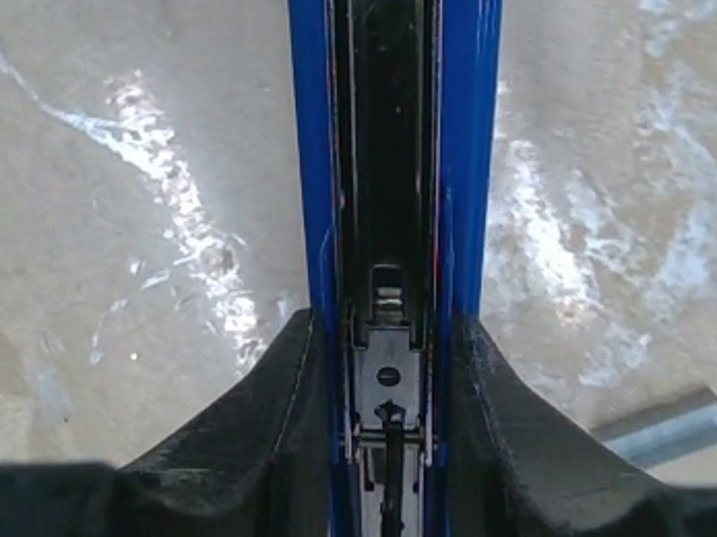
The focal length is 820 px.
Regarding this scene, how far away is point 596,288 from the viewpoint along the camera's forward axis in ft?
0.700

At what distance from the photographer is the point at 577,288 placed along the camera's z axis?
213 millimetres

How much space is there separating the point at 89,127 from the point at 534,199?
0.362ft

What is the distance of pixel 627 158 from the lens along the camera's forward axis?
0.665 ft

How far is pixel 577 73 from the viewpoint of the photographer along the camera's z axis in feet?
0.642

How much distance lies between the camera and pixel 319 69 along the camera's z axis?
12.3cm

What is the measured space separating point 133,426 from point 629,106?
153 millimetres

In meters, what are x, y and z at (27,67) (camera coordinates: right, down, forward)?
(-0.077, -0.047, 0.191)

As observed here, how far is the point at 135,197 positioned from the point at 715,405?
16.7 centimetres

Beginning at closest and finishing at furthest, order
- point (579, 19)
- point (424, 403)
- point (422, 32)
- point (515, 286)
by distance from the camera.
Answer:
point (422, 32) → point (424, 403) → point (579, 19) → point (515, 286)

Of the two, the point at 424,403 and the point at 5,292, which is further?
the point at 5,292

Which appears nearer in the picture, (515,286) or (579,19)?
(579,19)

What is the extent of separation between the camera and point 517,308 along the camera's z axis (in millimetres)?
214

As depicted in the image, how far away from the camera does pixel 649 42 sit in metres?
0.194

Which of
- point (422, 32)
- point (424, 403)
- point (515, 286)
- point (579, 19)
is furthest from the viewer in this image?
point (515, 286)

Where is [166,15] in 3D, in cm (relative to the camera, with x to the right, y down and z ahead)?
(-4.5, -5.9, 18.8)

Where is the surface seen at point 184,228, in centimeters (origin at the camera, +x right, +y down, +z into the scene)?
(-4.3, -1.0, 20.4)

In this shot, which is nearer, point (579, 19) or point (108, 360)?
point (579, 19)

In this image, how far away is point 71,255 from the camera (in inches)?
8.08

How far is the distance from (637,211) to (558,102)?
0.036 metres

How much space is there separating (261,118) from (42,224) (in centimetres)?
6.0

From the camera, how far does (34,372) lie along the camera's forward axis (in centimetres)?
21.4
